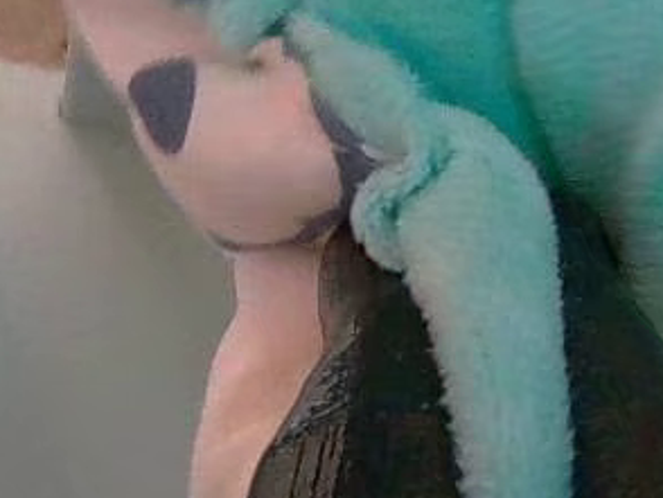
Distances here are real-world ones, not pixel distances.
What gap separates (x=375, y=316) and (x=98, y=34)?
58 millimetres

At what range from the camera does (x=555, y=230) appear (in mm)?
75

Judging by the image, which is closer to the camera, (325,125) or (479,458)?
(479,458)

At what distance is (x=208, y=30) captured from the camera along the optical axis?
0.098 meters

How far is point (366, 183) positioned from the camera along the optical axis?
7.8 cm

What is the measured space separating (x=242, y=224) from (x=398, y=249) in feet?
0.100

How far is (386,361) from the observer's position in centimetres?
6.5

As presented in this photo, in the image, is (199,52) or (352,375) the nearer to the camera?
(352,375)

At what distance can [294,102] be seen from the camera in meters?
0.088

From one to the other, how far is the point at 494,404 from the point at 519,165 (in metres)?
0.023

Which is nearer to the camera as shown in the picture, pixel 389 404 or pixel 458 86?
pixel 389 404

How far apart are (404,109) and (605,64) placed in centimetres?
1.9

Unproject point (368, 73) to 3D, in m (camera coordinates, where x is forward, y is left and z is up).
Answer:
(0.082, -0.003, 0.016)

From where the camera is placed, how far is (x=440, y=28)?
3.41 inches

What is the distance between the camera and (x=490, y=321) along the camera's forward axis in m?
0.063

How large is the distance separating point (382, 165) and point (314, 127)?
11 millimetres

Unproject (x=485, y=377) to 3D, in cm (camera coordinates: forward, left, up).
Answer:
(6.1, -1.0, -0.9)

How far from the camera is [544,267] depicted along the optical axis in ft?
0.225

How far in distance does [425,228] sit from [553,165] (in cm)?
2.2

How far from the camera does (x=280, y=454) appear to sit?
6.8 centimetres

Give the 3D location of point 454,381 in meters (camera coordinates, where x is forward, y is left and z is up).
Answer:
(0.062, -0.008, -0.009)
